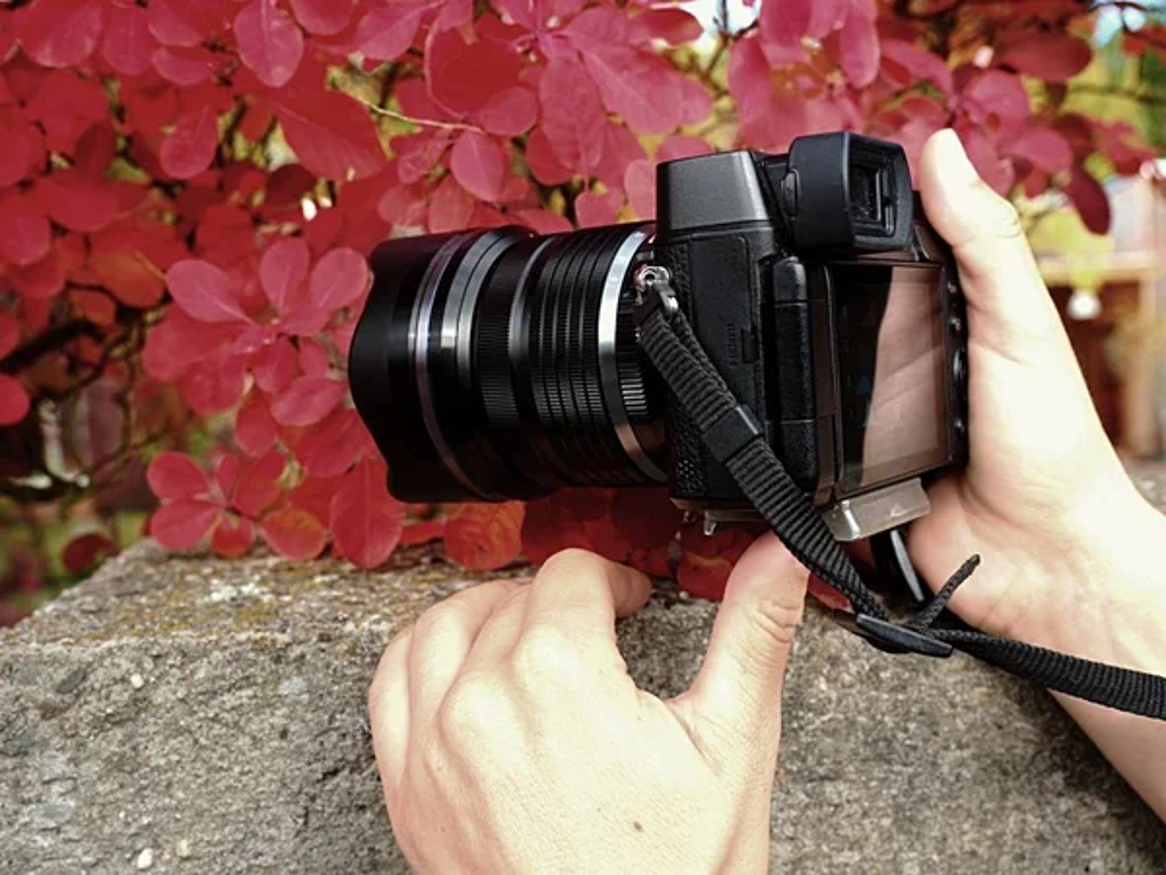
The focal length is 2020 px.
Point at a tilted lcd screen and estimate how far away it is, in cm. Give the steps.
Location: (889, 372)
Edges: (887, 265), (889, 481)
Size in pixels = √((889 − 887)² + (481 − 265)²) = 216 px
Physical size ≈ 5.8 cm
Distance from the camera = focal length × physical size / size in pixels = 2020 × 5.8 / 216 = 54.2 cm
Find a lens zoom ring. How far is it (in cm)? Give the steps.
Location: (576, 358)
Edges: (570, 236), (583, 483)
Size in pixels = √((583 − 570)² + (483 − 236)²) = 247 px
Physical size ≈ 6.7 cm
Distance from the camera = focal length × physical size / size in pixels = 2020 × 6.7 / 247 = 54.8 cm
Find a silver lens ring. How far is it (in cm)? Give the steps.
Location: (424, 354)
Edges: (434, 255), (471, 492)
Size in pixels = √((471 − 434)² + (492 − 255)²) = 240 px
Physical size ≈ 6.7 cm
Distance from the camera = focal length × physical size / size in pixels = 2020 × 6.7 / 240 = 56.4 cm
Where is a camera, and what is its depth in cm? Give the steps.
Location: (747, 296)
Edges: (350, 378), (962, 314)
Size in pixels = √((962 − 350)² + (378 − 314)²) = 615 px
Physical size ≈ 16.5 cm
Distance from the camera = focal length × physical size / size in pixels = 2020 × 16.5 / 615 = 54.2 cm
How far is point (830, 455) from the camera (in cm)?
50.6
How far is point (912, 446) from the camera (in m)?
0.555
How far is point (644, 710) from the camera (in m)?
0.481
